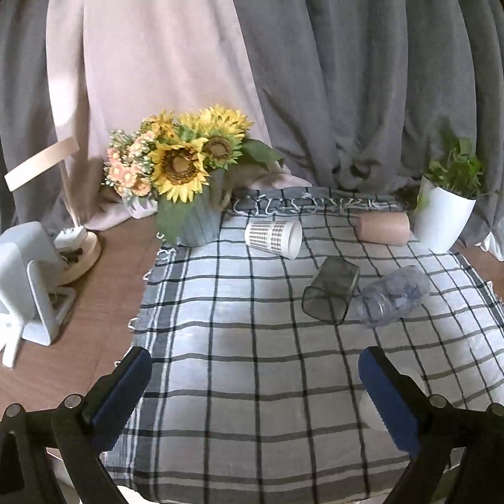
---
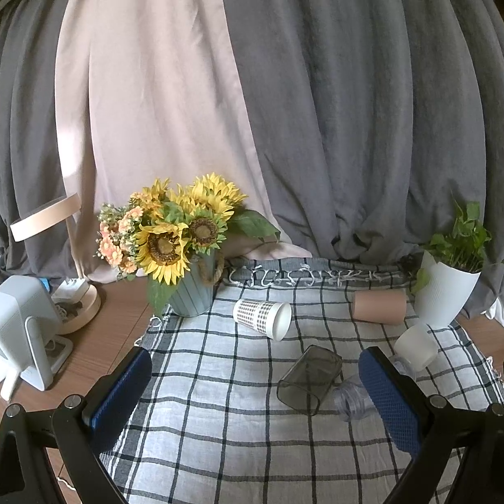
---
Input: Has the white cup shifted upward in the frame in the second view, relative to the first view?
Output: No
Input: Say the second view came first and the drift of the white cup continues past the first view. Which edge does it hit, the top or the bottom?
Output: The top
